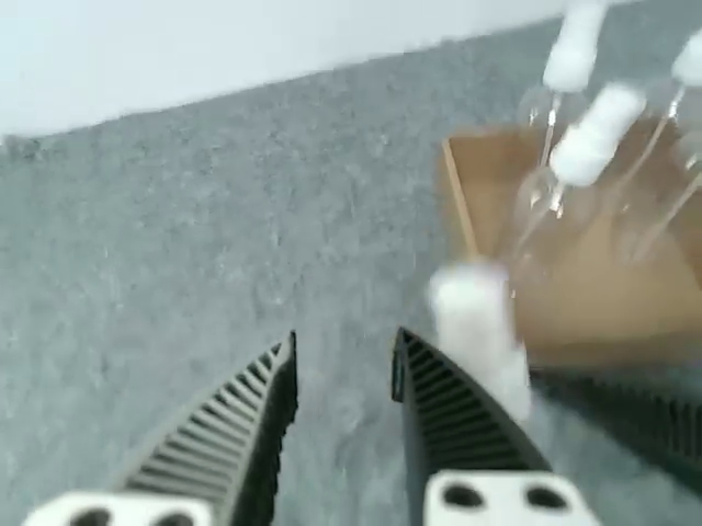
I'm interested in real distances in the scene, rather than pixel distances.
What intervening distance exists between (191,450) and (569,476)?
0.791ft

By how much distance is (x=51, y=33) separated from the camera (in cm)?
39.6

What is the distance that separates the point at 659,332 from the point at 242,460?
237 millimetres

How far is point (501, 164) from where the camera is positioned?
35.9 cm

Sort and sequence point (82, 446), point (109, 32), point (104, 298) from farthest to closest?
1. point (109, 32)
2. point (104, 298)
3. point (82, 446)

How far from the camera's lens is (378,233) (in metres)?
0.361

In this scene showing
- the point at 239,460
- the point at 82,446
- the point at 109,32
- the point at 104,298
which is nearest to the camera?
the point at 239,460

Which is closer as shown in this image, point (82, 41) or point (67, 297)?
point (67, 297)

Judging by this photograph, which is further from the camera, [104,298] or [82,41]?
[82,41]

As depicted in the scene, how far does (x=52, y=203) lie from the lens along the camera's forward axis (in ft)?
1.351

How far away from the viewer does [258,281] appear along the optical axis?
1.142 ft

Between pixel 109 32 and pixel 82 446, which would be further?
pixel 109 32

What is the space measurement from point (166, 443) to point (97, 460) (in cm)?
24.7

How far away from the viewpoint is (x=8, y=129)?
0.449 m

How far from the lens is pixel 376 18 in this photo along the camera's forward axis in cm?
45.4

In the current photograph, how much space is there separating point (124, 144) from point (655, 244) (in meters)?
0.432

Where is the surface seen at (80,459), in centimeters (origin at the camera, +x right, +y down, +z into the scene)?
(-15.8, 11.3, 29.1)

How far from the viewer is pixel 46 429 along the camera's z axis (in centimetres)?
30.3

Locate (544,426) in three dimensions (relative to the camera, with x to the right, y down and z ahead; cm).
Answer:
(10.9, 8.9, 27.7)

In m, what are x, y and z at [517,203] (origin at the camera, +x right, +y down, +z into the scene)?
(0.086, -0.033, 0.255)

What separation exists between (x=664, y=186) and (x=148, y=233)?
371 mm

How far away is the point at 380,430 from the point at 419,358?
176mm

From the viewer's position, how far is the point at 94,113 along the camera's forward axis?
45.8cm
